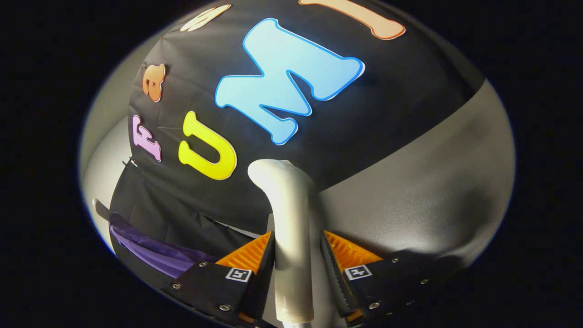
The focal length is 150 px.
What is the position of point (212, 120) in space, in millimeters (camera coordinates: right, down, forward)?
(-291, -196, 440)

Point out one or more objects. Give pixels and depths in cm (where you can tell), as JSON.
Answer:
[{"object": "black cloth wall", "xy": [386, 105], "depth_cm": 29.6}, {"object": "purple garment", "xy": [150, 250]}, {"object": "thin rod", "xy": [95, 202]}, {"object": "pale wall strip", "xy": [102, 150]}, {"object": "white garment steamer", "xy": [287, 218]}]

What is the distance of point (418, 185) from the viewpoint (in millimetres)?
110

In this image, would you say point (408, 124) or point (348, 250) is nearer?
point (348, 250)

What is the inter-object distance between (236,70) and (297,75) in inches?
6.63

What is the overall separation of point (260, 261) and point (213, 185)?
73.1cm

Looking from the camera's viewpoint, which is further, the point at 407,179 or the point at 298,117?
the point at 298,117

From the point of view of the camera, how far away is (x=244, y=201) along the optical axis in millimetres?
728

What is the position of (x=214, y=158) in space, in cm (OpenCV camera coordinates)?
(-34.6, -5.6, 56.9)

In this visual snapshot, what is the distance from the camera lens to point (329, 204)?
19.4 centimetres

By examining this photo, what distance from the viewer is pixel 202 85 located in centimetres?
33.0

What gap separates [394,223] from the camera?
112mm

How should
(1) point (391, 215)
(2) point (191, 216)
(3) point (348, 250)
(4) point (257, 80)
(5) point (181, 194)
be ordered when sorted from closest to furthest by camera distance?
(3) point (348, 250) < (1) point (391, 215) < (4) point (257, 80) < (5) point (181, 194) < (2) point (191, 216)

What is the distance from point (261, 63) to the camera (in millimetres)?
269

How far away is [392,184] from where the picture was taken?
13.3 centimetres

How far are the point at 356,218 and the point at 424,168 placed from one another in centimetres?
9.7

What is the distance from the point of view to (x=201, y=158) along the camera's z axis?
57.8 cm

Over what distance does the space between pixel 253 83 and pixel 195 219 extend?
1083mm
